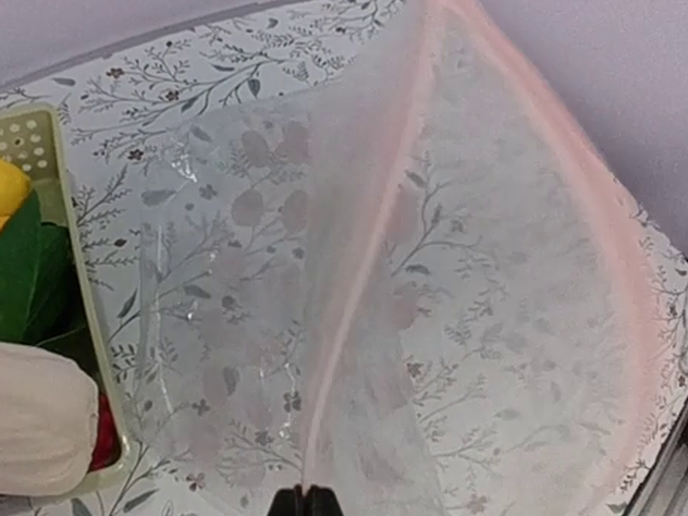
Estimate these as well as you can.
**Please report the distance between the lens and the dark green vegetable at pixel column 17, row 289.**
Maybe 256 millimetres.

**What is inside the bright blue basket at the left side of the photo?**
The basket is not blue but pale yellow-green, and it holds yellow, green, white and red items.

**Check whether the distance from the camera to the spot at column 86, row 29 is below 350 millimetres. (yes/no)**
no

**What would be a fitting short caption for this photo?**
Gripper at a clear pink-edged bag

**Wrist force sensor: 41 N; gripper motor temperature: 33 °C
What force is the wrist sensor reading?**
41 N

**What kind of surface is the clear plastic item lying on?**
It is lying on a white surface printed with grey leaves and sprigs.

